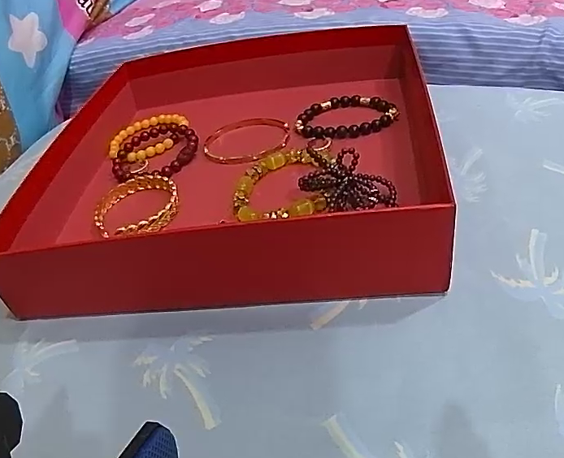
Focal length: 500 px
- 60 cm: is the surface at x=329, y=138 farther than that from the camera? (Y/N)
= N
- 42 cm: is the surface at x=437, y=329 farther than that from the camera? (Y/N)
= N
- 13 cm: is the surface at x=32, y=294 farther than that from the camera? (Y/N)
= Y
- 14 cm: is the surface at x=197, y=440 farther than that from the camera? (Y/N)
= Y
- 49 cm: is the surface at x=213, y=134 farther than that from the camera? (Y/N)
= N
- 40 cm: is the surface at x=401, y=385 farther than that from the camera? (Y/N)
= N
